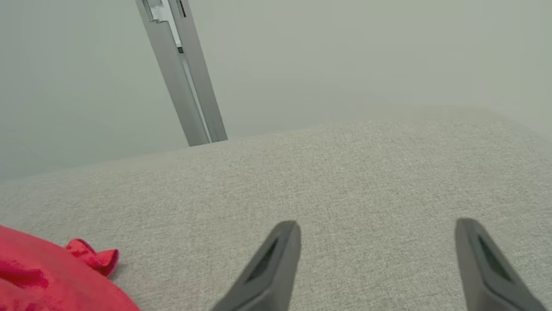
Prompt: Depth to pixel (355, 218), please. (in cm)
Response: 29.1

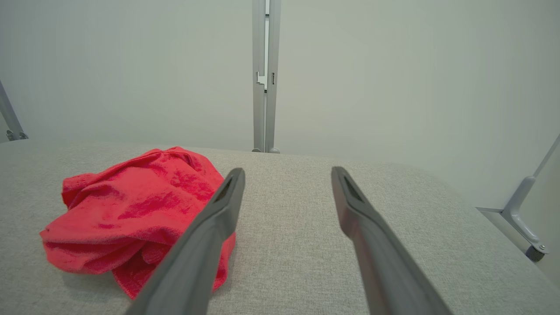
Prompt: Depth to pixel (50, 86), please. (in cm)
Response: 74.3

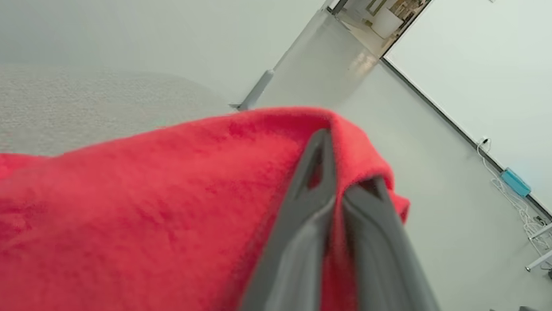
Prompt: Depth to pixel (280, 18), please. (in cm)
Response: 116.7

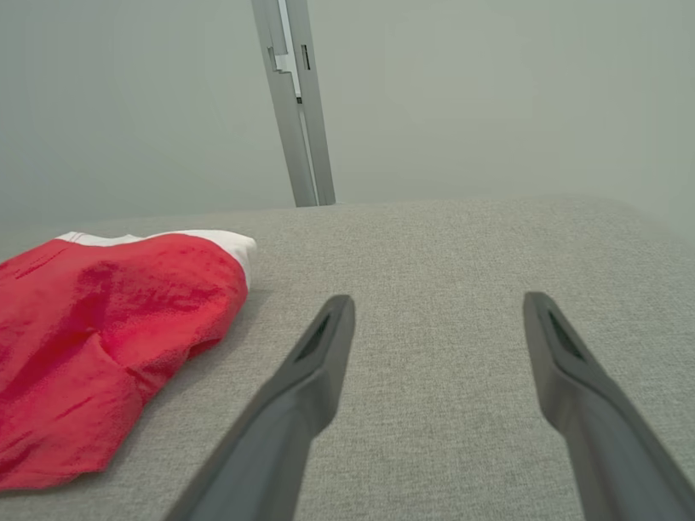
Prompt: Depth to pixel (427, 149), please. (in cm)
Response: 73.5

